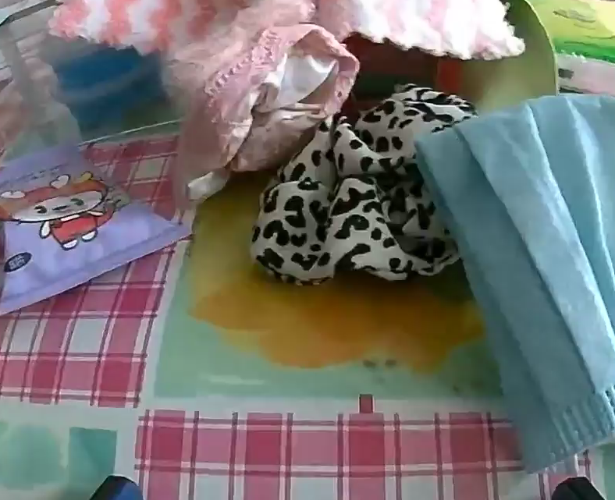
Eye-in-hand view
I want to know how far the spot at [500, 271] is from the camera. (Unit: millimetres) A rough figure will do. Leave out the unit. 111
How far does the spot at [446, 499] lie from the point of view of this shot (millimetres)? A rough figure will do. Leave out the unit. 112
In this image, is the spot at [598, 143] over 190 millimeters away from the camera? No
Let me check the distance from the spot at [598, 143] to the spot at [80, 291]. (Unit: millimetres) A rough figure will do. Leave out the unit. 178
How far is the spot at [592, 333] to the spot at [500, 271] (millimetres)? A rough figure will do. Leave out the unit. 27
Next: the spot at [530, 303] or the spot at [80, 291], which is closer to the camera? spot at [530, 303]
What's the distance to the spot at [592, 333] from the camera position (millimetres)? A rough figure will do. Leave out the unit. 96
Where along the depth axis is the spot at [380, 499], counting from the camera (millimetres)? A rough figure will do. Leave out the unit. 114
